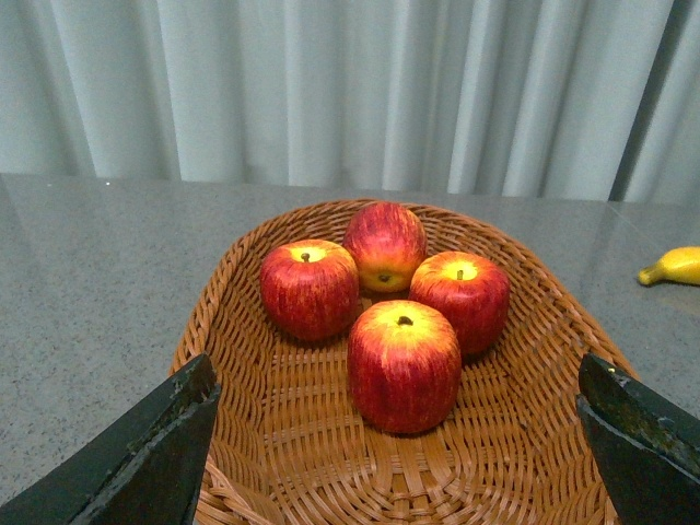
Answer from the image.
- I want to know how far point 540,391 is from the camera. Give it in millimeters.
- 266 mm
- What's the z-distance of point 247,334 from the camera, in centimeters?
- 29.8 cm
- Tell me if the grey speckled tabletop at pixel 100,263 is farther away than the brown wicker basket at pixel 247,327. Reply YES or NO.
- YES
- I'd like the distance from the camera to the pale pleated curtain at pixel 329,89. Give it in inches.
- 23.6 in
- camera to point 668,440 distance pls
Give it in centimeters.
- 7.3 cm
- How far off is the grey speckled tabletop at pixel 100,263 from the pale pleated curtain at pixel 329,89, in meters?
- 0.367 m
